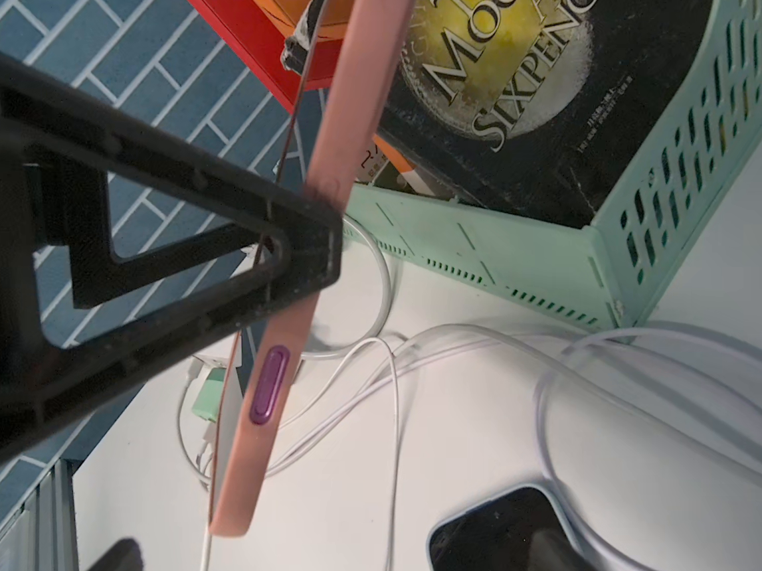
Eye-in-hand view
1. Should you shift left or right to be lined up with the black book?
right
2. Using the camera on my hand, how far up or down is the black book from where I point in m? Digits only. Count up as positive.
+0.110
3. Along the approach direction, how far must the gripper still advance to reach the black book in m? Digits only.
0.194
